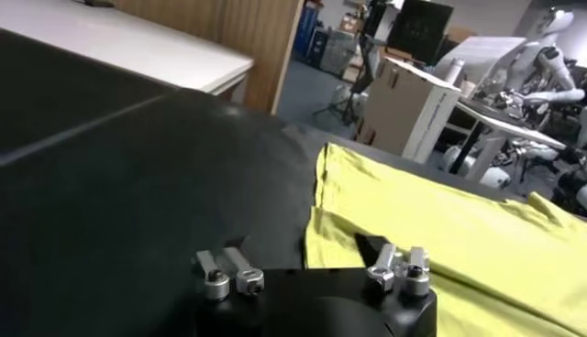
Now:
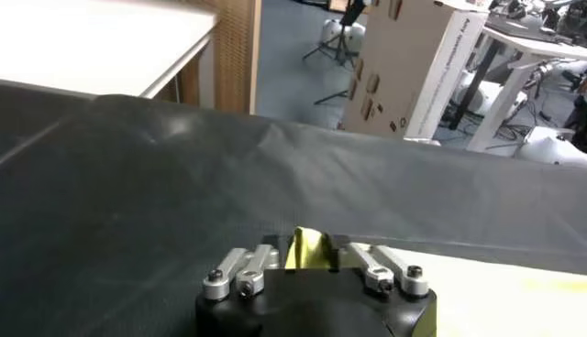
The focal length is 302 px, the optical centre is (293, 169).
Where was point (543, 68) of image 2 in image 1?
[518, 150]
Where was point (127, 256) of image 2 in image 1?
[209, 155]
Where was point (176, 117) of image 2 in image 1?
[230, 106]
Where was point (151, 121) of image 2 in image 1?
[216, 106]
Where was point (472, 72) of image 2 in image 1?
[461, 148]
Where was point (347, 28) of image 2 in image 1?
[355, 95]
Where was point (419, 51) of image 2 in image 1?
[407, 113]
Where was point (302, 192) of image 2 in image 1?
[304, 154]
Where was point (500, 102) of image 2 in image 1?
[477, 166]
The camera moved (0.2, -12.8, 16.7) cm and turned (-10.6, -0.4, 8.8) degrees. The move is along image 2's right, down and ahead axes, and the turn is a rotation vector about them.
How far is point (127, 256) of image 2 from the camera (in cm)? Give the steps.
Match in image 1: (209, 155)
Lens distortion: small
Corrected for the turn = (209, 155) rotated by (10.6, 0.4, -8.8) degrees = (204, 111)
Shift in y = 111 - 256 = -145 px
Pixels from centre = 111 - 169 = -58 px
Depth = (focal length · move down - pixels from centre · move ahead) / shift = (302 · (-12.8) - (-58) · 16.7) / (-145) = (-3865.6 - (-968.6)) / (-145) = -2897 / (-145) = 20.0 cm
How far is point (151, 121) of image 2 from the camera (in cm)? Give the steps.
Match in image 1: (216, 106)
Lens distortion: small
Corrected for the turn = (216, 106) rotated by (10.6, 0.4, -8.8) degrees = (200, 58)
Shift in y = 58 - 121 = -63 px
Pixels from centre = 58 - 169 = -111 px
Depth = (focal length · move down - pixels from centre · move ahead) / shift = (302 · (-12.8) - (-111) · 16.7) / (-63) = (-3865.6 - (-1853.7)) / (-63) = -2011.9 / (-63) = 31.9 cm
